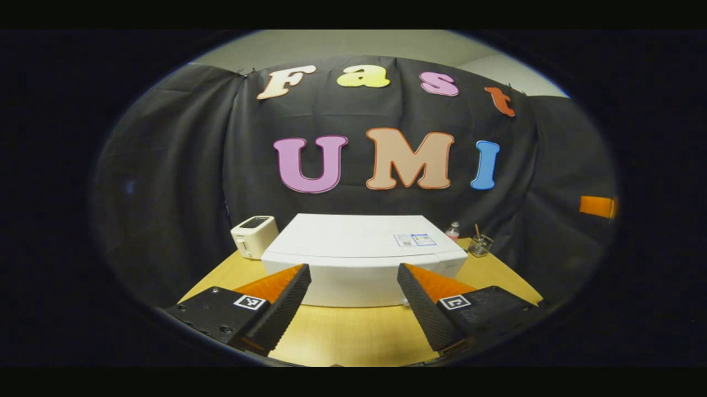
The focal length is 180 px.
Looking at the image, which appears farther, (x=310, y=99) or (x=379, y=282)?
(x=310, y=99)

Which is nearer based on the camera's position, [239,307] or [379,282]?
[239,307]

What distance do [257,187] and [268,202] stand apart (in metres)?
0.099

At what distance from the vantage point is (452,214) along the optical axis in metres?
0.739

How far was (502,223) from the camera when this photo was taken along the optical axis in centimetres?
74.1

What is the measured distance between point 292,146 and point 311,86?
0.319 metres

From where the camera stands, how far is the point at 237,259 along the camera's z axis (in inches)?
22.92

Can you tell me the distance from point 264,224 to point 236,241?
147 mm

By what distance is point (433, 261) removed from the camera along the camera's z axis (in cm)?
30.0

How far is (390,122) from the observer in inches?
24.79

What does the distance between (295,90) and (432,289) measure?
0.856 meters

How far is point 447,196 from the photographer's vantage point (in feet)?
2.345

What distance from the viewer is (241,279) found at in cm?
46.6

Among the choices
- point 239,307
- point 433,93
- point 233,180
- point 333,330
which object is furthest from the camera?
point 233,180

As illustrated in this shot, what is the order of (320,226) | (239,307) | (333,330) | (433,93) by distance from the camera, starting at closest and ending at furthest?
(239,307) → (333,330) → (320,226) → (433,93)

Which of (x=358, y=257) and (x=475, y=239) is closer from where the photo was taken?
(x=358, y=257)

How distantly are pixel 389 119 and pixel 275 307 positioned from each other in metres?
0.728

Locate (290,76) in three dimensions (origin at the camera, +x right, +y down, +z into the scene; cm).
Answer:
(-28.9, -65.0, 57.7)

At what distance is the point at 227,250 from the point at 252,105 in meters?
0.878

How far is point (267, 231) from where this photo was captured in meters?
0.653

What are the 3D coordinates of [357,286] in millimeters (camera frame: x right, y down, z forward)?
(10, 201, 323)

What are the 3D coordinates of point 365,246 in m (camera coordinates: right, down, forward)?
(0.026, 0.111, 0.359)

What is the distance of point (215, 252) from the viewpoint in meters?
0.660
